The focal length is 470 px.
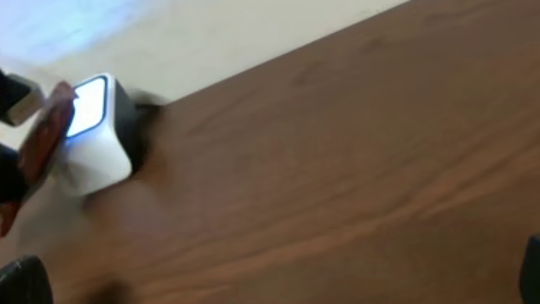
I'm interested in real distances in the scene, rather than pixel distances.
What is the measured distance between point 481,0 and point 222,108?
0.314m

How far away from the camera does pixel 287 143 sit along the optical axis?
440 millimetres

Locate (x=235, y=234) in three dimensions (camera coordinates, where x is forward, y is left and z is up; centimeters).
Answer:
(37.5, 2.7, -6.4)

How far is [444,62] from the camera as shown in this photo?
43.1 centimetres

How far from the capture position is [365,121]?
0.414m

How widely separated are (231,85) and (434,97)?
0.905 feet

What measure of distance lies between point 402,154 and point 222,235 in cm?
15.6

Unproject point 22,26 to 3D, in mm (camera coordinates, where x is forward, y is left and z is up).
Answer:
(570, 308, 156)

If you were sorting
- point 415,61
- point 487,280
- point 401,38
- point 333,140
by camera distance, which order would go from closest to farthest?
1. point 487,280
2. point 333,140
3. point 415,61
4. point 401,38

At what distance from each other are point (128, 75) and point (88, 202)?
0.599 ft

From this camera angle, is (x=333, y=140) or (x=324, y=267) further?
(x=333, y=140)

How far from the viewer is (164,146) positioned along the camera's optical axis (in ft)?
1.772

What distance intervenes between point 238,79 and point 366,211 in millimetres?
315

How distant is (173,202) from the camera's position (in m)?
0.446

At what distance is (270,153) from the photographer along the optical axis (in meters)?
0.440

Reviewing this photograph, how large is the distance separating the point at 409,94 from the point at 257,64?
24.6cm

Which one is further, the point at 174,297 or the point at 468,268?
the point at 174,297

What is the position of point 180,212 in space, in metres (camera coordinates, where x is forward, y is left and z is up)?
(0.430, 0.081, -0.054)

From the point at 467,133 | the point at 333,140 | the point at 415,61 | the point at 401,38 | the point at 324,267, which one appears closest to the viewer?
the point at 324,267

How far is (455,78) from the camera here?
0.406 metres

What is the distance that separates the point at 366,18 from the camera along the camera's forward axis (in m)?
0.578

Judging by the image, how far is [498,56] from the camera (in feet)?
1.323

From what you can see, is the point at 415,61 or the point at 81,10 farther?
the point at 81,10
